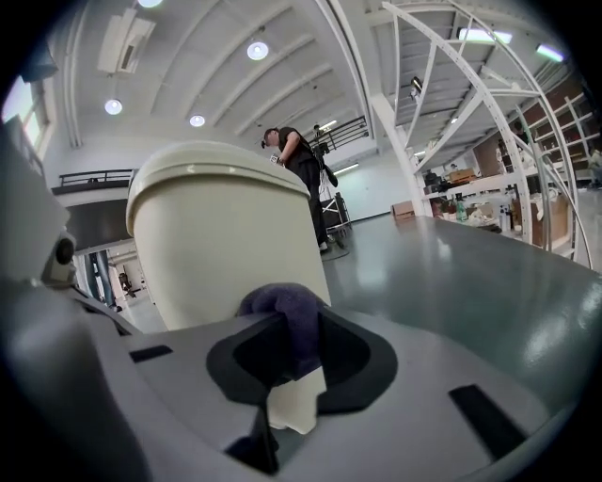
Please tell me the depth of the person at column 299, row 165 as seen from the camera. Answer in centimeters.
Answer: 138.0 centimeters
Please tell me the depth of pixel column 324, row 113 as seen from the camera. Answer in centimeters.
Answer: 564.1 centimeters
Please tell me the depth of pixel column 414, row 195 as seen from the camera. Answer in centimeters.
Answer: 188.5 centimeters
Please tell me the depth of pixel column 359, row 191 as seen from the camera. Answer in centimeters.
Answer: 542.1 centimeters
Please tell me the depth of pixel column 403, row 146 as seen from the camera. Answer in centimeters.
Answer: 178.2 centimeters
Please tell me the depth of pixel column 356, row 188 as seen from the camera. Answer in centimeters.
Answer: 546.0 centimeters
